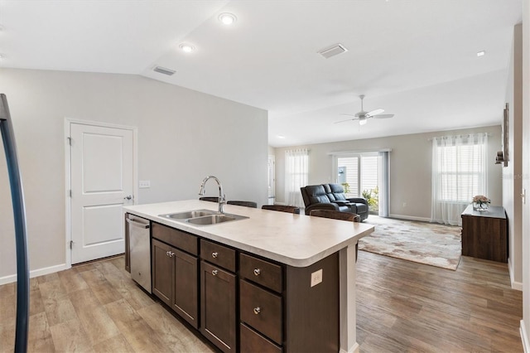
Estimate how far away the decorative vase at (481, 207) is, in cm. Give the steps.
Edge pixels: (472, 206), (489, 206)
Real span ≈ 28.2 cm
Span in pixels = 489 - 472 = 17 px
Focal length ≈ 260 px
Depth = focal length × real span / span in pixels = 260 × 28.2 / 17 = 431.3 cm
